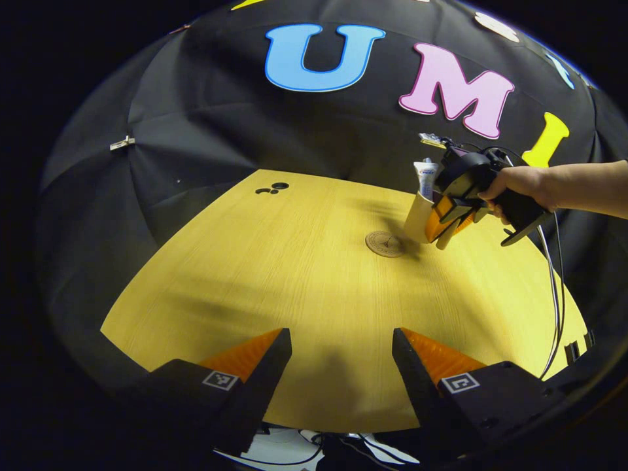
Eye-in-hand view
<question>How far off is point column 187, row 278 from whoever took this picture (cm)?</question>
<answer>It's about 30.9 cm away.</answer>
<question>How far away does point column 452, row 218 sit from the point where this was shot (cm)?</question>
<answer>Depth: 28.4 cm.</answer>
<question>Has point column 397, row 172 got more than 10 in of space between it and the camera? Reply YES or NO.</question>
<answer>YES</answer>
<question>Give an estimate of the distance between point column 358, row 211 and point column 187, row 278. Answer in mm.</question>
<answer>They're about 436 mm apart.</answer>
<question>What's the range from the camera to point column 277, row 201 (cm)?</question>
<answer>Its depth is about 54.6 cm.</answer>
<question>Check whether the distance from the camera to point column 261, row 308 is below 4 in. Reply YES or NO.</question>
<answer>NO</answer>
